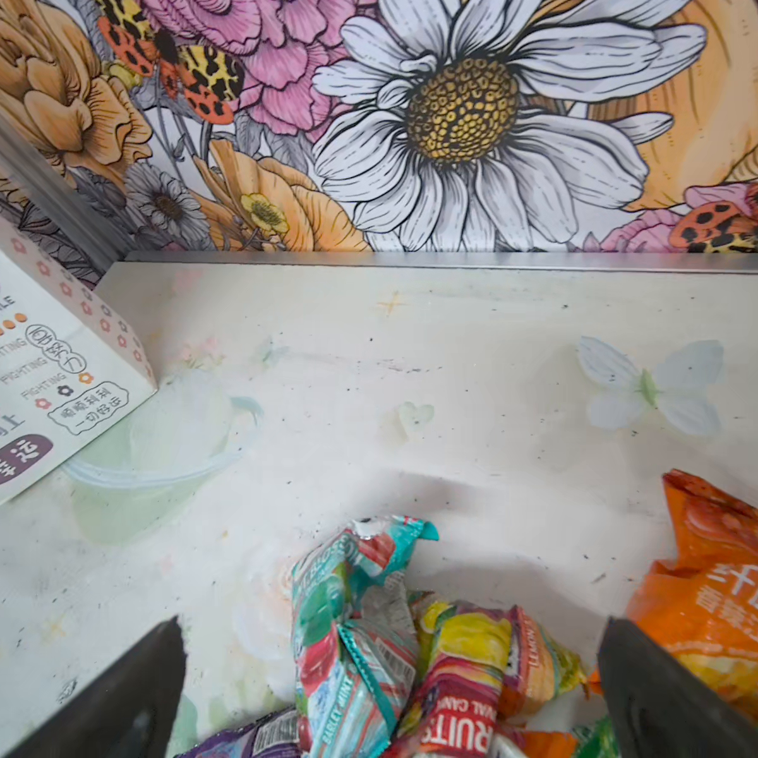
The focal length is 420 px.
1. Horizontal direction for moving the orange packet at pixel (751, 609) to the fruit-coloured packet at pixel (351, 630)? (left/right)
left
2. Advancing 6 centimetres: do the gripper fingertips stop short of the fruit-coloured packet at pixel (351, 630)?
Yep.
